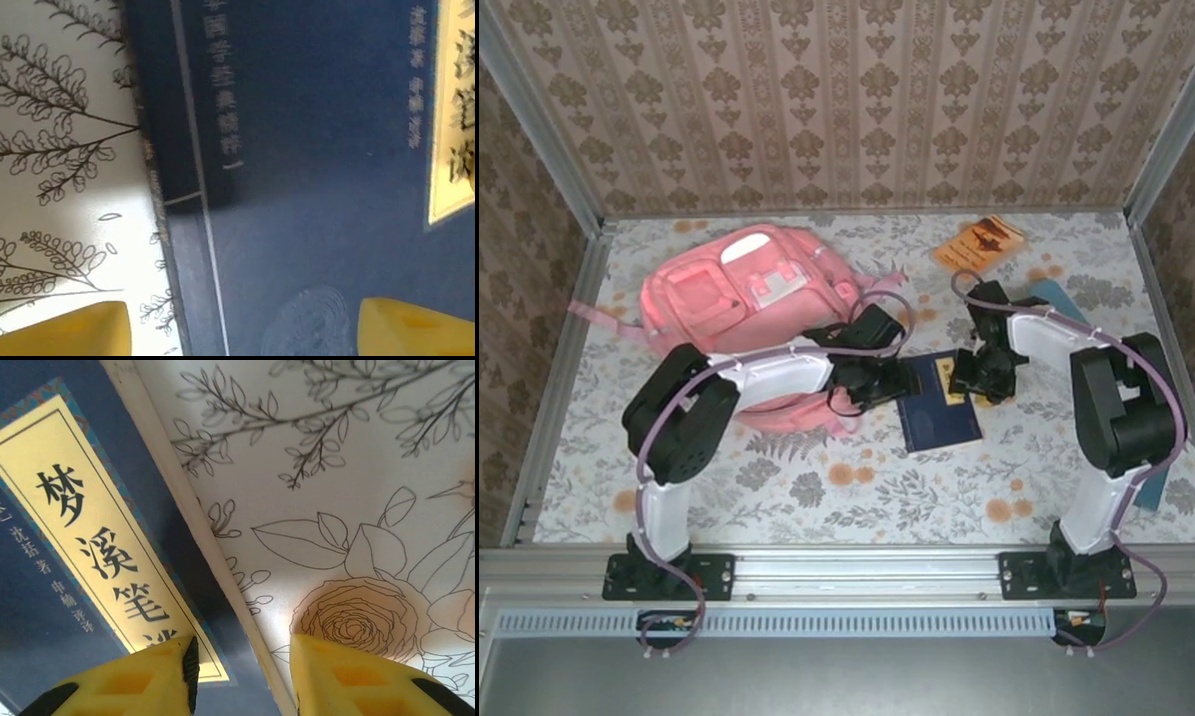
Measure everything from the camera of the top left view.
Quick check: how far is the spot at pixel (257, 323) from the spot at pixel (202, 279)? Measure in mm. Going straight from the spot at pixel (257, 323) to the spot at pixel (202, 279) covers 24mm.
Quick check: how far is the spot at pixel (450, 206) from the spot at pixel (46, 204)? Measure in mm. Going straight from the spot at pixel (450, 206) to the spot at pixel (46, 204) covers 128mm.
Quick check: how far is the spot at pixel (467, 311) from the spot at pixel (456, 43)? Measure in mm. Going straight from the spot at pixel (467, 311) to the spot at pixel (456, 43) covers 110mm.
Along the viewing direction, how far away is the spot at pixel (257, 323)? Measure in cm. In this image, the depth of the spot at pixel (257, 323) is roughly 12.9cm.
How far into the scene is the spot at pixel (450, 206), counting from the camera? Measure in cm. Seen from the camera, the spot at pixel (450, 206) lies at a depth of 15.9cm.
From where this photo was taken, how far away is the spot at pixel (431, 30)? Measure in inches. From where the picture was taken, the spot at pixel (431, 30) is about 5.0in away.
